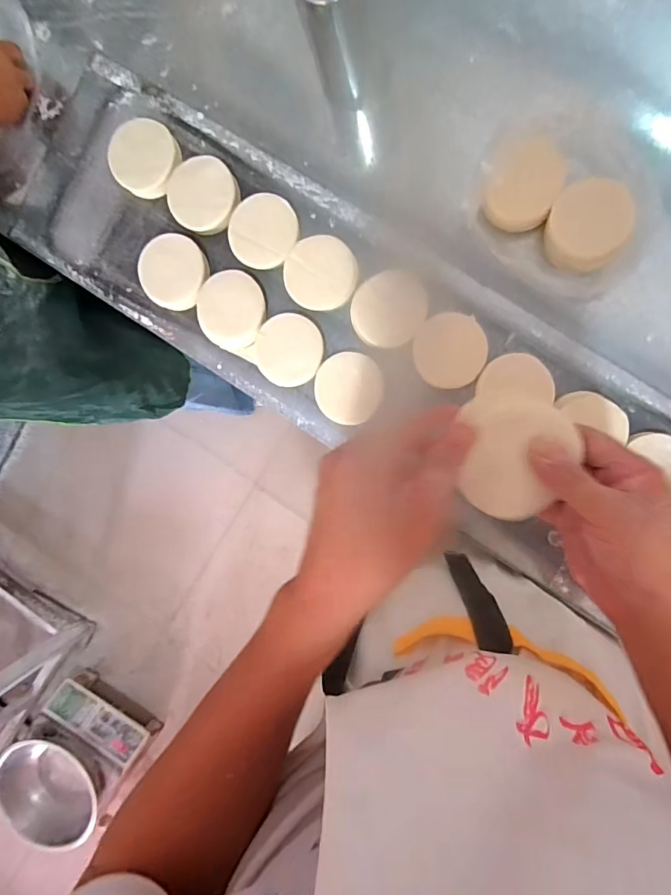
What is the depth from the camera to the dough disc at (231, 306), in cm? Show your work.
Edge pixels: (232, 269), (232, 352)
True size parallel to the image plane ~ 10.3 cm
Apparent size = 352 - 269 = 83 px
Focal length ~ 470 px
Distance from the camera = focal length * true size / apparent size = 470 * 10.3 / 83 = 58.3 cm
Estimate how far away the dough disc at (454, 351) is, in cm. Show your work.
Edge pixels: (450, 312), (450, 390)
True size parallel to the image plane ~ 9.3 cm
Apparent size = 390 - 312 = 78 px
Distance from the camera = focal length * true size / apparent size = 470 * 9.3 / 78 = 56.0 cm
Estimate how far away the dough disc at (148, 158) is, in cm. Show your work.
Edge pixels: (145, 117), (145, 199)
True size parallel to the image plane ~ 10.2 cm
Apparent size = 199 - 117 = 82 px
Distance from the camera = focal length * true size / apparent size = 470 * 10.2 / 82 = 58.5 cm
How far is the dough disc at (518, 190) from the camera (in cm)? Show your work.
Edge pixels: (523, 137), (523, 233)
True size parallel to the image plane ~ 11.1 cm
Apparent size = 233 - 137 = 96 px
Distance from the camera = focal length * true size / apparent size = 470 * 11.1 / 96 = 54.3 cm
